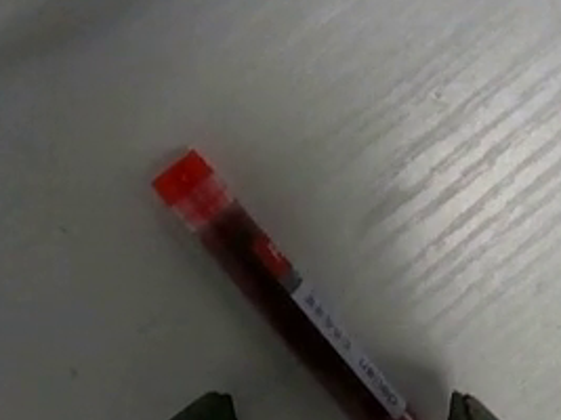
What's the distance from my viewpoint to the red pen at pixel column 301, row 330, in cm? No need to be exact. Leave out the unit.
14
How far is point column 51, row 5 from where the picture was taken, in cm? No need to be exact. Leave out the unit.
14
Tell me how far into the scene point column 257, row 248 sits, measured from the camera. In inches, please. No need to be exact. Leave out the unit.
6
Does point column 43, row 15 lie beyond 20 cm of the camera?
Nope.
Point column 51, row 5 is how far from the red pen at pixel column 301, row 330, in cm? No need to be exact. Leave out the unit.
7
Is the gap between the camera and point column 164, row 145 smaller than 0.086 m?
Nope.
